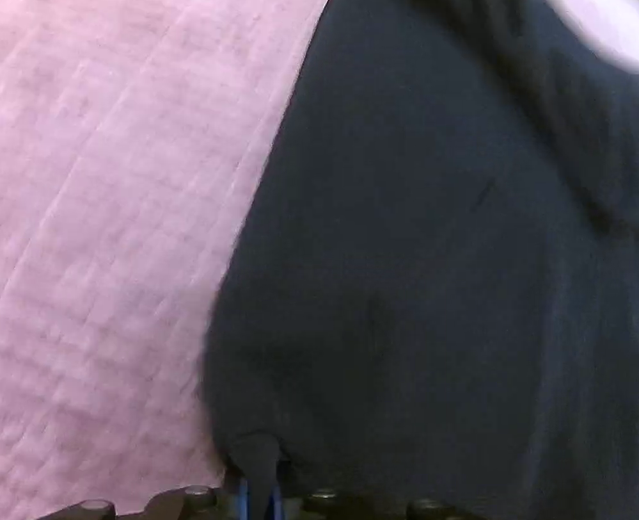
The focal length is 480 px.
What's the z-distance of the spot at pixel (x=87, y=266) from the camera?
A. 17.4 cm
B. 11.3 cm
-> A
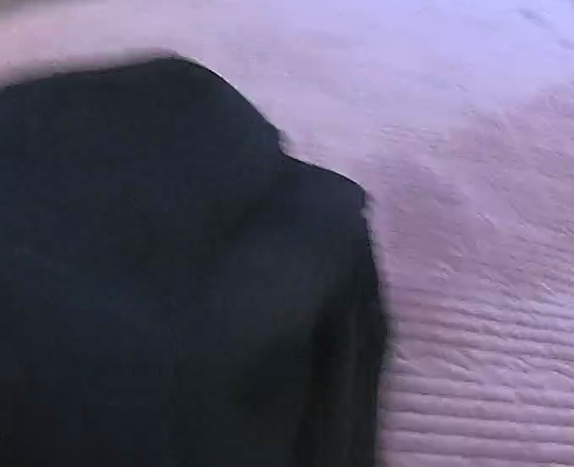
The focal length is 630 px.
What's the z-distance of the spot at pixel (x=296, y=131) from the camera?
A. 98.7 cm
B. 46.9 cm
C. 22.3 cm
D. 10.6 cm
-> B
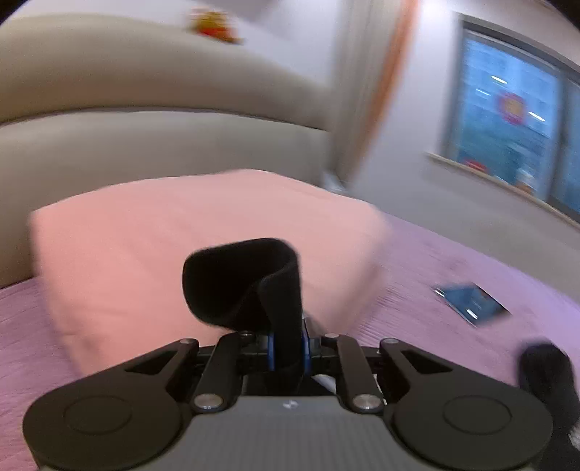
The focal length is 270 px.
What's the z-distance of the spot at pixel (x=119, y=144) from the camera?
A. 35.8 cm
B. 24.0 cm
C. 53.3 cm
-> C
